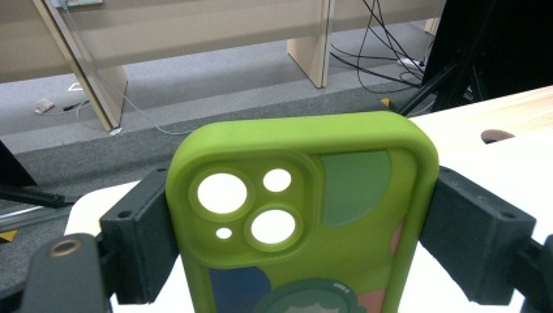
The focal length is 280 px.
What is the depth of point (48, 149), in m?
1.387
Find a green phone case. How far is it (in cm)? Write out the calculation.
Position in the image: (300, 192)
Edge pixels: (171, 212), (425, 212)
Span in the image = 425 - 171 = 254 px
True span ≈ 6.7 cm
Distance = focal length × true span / span in the image = 280 × 6.7 / 254 = 7.4 cm
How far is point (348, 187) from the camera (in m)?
0.070
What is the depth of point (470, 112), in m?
0.428
